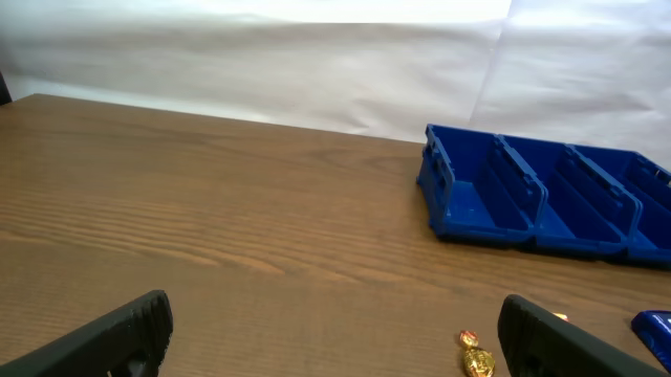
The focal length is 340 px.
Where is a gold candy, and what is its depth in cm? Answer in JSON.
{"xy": [478, 359], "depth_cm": 26.1}
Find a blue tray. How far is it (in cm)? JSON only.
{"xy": [574, 199], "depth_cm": 43.1}
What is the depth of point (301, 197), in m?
0.44
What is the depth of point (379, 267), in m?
0.34
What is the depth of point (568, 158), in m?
0.45
